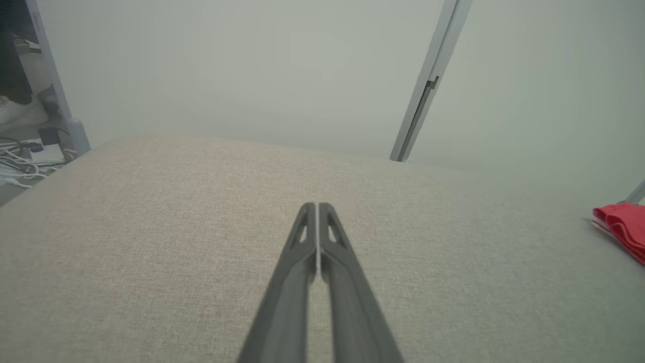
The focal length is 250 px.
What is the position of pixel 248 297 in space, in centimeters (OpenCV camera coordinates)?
(-6.2, 8.8, 20.4)

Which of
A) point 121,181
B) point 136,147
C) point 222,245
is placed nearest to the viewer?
point 222,245

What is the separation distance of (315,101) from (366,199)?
46.6 centimetres

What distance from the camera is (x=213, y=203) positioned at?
0.29 m

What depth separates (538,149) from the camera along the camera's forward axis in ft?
2.69

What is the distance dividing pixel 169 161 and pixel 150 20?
0.48 m

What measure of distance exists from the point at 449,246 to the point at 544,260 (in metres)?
0.13

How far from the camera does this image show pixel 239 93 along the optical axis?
0.69m

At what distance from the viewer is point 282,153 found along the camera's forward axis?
0.45 metres

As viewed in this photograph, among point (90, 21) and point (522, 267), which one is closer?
point (522, 267)

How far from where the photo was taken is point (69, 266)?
0.20 meters

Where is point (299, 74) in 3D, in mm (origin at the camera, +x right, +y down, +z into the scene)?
(-65, -323, 670)

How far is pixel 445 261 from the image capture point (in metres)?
0.27

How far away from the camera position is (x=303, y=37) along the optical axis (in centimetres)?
62.3

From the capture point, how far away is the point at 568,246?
337 millimetres

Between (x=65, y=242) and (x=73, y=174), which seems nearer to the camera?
(x=65, y=242)

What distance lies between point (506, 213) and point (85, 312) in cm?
51.5
